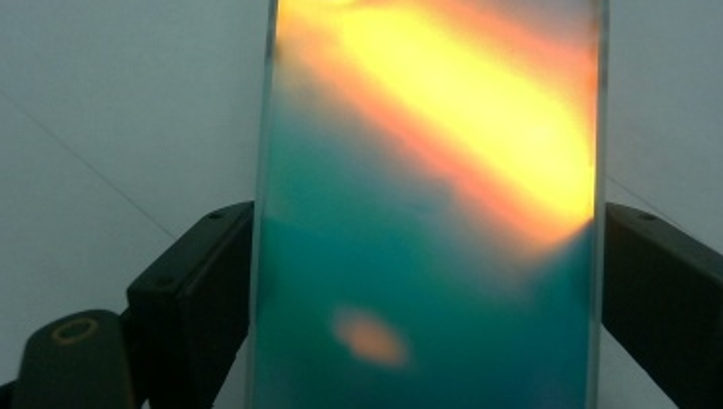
[request] How far away does the phone case seen at x=430, y=215 sit from the point where this was shot? Answer in a sentence.
[reply] The photo places the phone case seen at x=430, y=215 at a depth of 3.3in.
[request] please estimate depth for the spot at pixel x=596, y=6
Answer in a sentence.
[reply] Looking through the camera, the spot at pixel x=596, y=6 is about 3.3in away.
[request] what is distance of the spot at pixel x=197, y=374 to the camera
Answer in a sentence.
[reply] Along the camera's viewing axis, the spot at pixel x=197, y=374 is 2.6in out.
[request] Tell which is farther away: the spot at pixel x=114, y=290 or the spot at pixel x=360, y=137. Answer in a sentence.
[reply] Between the spot at pixel x=114, y=290 and the spot at pixel x=360, y=137, the object deeper in the scene is the spot at pixel x=114, y=290.
[request] In this image, which is closer: the spot at pixel x=386, y=18 or the spot at pixel x=116, y=324? Answer in a sentence.
[reply] From the camera's viewpoint, the closer of the spot at pixel x=386, y=18 and the spot at pixel x=116, y=324 is the spot at pixel x=116, y=324.
